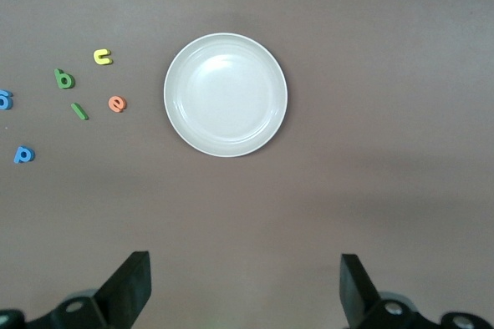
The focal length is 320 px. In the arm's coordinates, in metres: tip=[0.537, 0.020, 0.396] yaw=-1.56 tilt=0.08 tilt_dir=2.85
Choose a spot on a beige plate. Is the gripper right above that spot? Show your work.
Beige plate: pixel (226, 94)
Spot straight below the gripper: (266, 134)
Gap right in the image ~ -0.066 m
Gap up in the image ~ 0.066 m
Image right, in the arm's axes = (cos(yaw), sin(yaw)) = (cos(-1.56), sin(-1.56)) = (0.011, -1.000)
Image up, in the arm's axes = (-sin(yaw), cos(yaw)) = (1.000, 0.011)
Move = gap right * image right + gap up * image up = -0.066 * (0.011, -1.000) + 0.066 * (1.000, 0.011) = (0.065, 0.067) m
New position = tip + move = (0.537, 0.020) + (0.065, 0.067) = (0.602, 0.087) m
Distance to move = sqrt(0.065**2 + 0.067**2) = 0.093 m
Lined up (within 0.02 m)? 0.093 >= 0.02, so no
